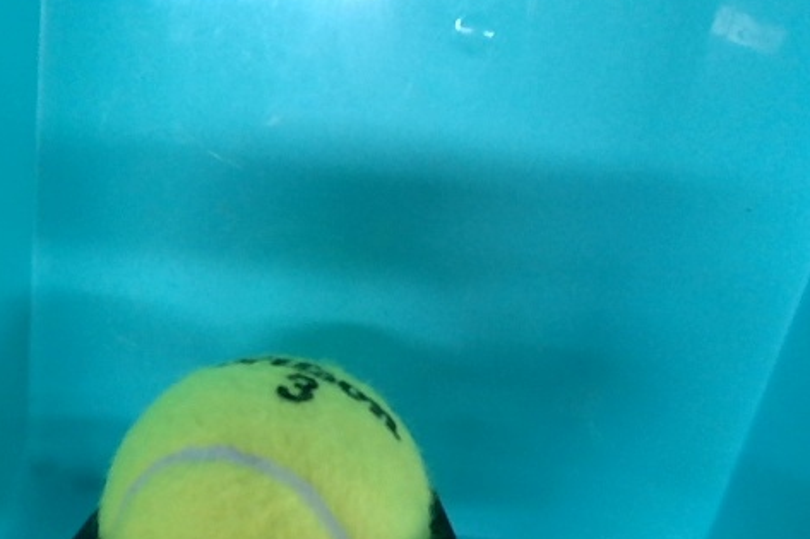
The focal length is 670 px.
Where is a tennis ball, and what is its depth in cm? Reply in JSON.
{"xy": [262, 515], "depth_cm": 10.7}
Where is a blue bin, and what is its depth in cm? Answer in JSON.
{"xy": [499, 139], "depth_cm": 17.5}
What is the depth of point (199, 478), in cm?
11.1
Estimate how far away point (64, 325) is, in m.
0.189
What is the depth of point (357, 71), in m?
0.169
